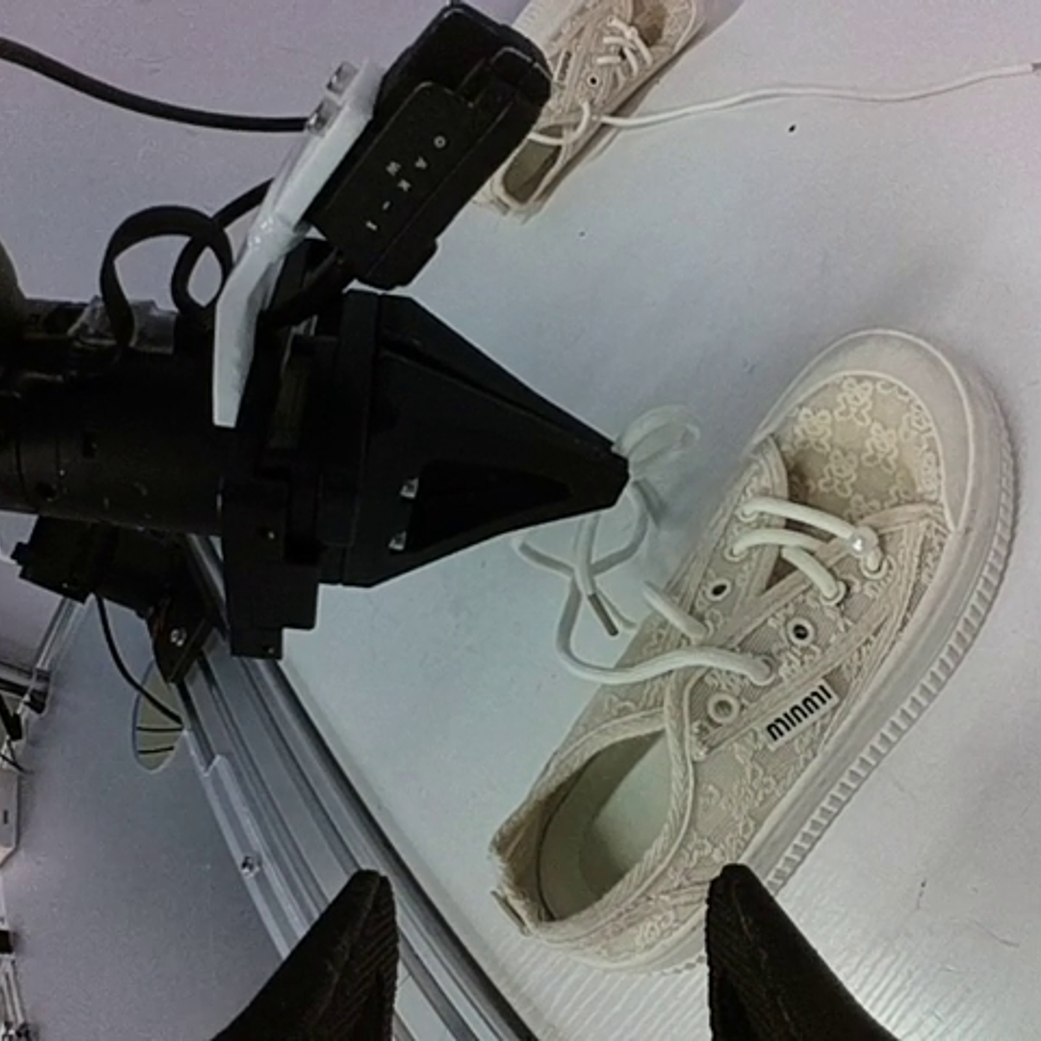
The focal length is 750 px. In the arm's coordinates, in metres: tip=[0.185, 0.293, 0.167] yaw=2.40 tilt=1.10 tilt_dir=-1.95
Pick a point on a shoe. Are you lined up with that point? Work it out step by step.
Shoe: pixel (831, 597)
Spot straight below the gripper: (849, 885)
Gap right in the picture ≈ 0.018 m, ignoring height (the point only appears left of the landing spot because of the viewpoint)
Gap up in the picture ≈ 0.082 m
Picture right, in the arm's axes = (cos(yaw), sin(yaw)) = (cos(2.40), sin(2.40)) = (-0.737, 0.675)
Picture up, in the arm's axes = (-sin(yaw), cos(yaw)) = (-0.675, -0.737)
Move = gap right * picture right + gap up * picture up = 0.018 * (-0.737, 0.675) + 0.082 * (-0.675, -0.737) = (-0.069, -0.048) m
Goal = tip + move = (0.185, 0.293) + (-0.069, -0.048) = (0.116, 0.245) m
Length of the move = sqrt((-0.069)^2 + (-0.048)^2) = 0.084 m
Lined up (within 0.02 m)? 0.084 >= 0.02, so no
